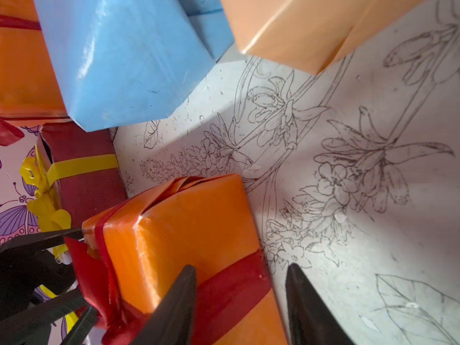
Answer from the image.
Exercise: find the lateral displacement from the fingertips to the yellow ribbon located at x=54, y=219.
8.6 in to the left

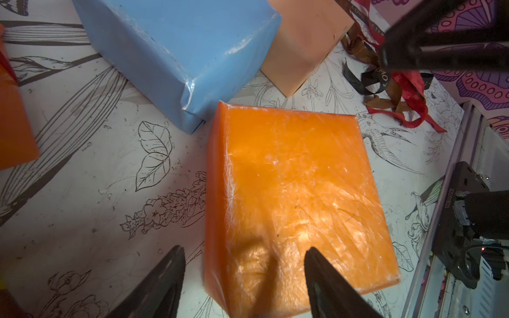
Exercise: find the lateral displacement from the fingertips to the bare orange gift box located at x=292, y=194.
1.3 in to the right

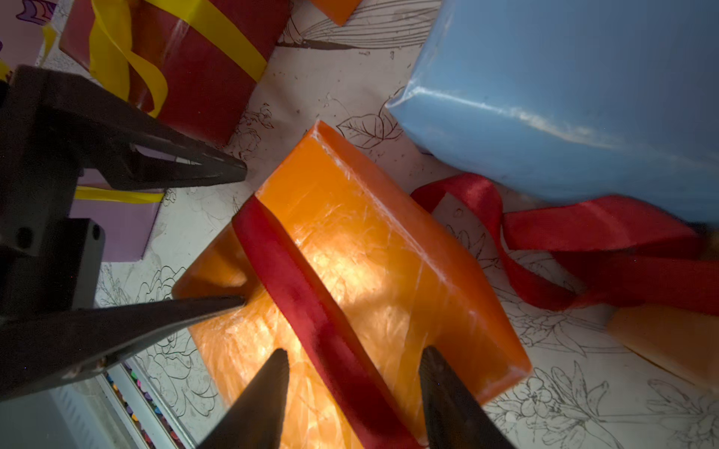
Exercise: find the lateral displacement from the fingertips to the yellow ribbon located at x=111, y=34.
6.2 in to the left

